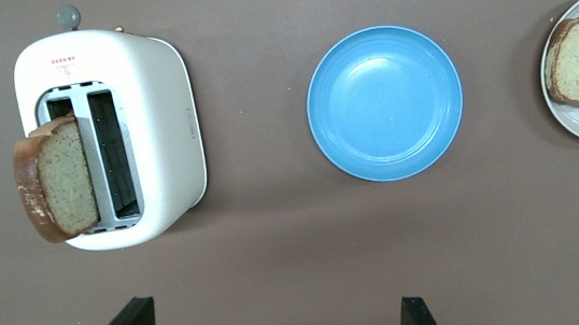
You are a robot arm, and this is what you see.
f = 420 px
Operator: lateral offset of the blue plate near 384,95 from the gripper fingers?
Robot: right: 11.4cm
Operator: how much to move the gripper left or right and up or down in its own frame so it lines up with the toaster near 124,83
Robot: left: 16.6cm; up: 10.3cm
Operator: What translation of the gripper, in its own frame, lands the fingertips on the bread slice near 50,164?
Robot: left: 21.2cm; up: 3.1cm; forward: 19.9cm
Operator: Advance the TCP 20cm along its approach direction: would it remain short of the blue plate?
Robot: yes
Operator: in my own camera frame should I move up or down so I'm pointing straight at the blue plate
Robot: up
